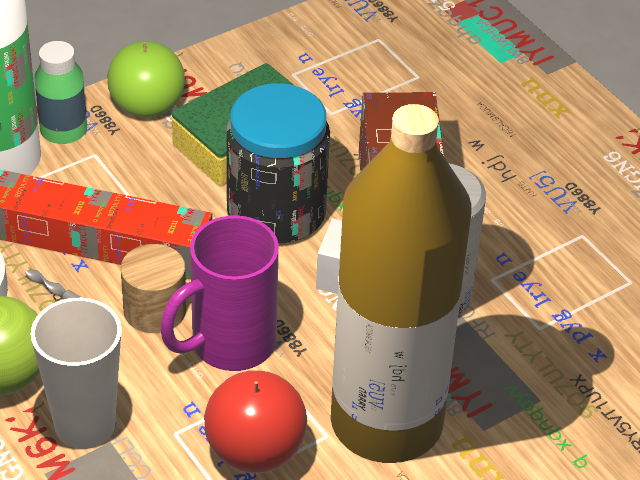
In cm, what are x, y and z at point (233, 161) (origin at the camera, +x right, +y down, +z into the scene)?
(-7.1, -6.4, 149.8)

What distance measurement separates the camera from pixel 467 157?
5.342 ft

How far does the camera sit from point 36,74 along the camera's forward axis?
5.209 ft

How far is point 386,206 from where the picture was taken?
1218 millimetres

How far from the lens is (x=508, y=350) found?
147.2 centimetres

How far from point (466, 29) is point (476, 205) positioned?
0.382 m

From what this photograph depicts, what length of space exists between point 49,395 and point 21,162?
295 millimetres

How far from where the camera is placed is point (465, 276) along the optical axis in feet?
4.790

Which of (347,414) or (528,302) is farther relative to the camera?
(528,302)

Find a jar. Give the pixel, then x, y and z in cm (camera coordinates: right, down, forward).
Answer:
(278, 159), at (-3.3, -6.5, 147.5)

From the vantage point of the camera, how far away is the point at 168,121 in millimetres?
1648

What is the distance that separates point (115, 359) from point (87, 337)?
1.98 inches

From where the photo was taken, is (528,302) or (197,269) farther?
(528,302)

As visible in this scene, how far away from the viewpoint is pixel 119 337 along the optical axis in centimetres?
132.4

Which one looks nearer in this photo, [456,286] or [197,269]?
[456,286]

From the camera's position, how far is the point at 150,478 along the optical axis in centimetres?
137.3

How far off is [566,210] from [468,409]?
243mm

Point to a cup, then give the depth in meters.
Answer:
(84, 383), 1.323 meters

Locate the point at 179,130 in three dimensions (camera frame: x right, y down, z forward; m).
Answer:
(-0.123, -0.096, 1.601)
